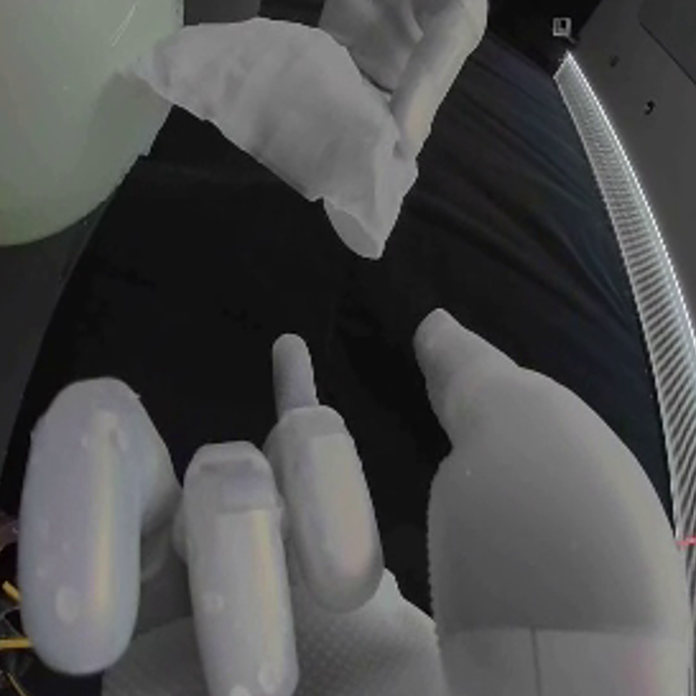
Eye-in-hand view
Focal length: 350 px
Question: Out of pixel 126,235 and pixel 98,330, which is closer in?
Answer: Comparing how far pixel 126,235 and pixel 98,330 are from the camera, the nearer is pixel 98,330.

Question: Estimate the camera's range to pixel 184,414. Roughly is fine.
Answer: In this image, the depth of pixel 184,414 is roughly 0.5 m.

Question: how far between pixel 620,177 and pixel 653,271
Roughly is fine.
Answer: In the real scene, pixel 620,177 and pixel 653,271 are separated by 0.5 m, point to point.

Question: Can you see whether pixel 620,177 or pixel 567,62 is farther from the camera?
Answer: When pixel 620,177 and pixel 567,62 are compared by camera distance, the farther is pixel 567,62.

Question: What is the depth value of pixel 653,271? Roughly is fine.
Answer: From the viewpoint of this photo, pixel 653,271 is 1.2 m away.

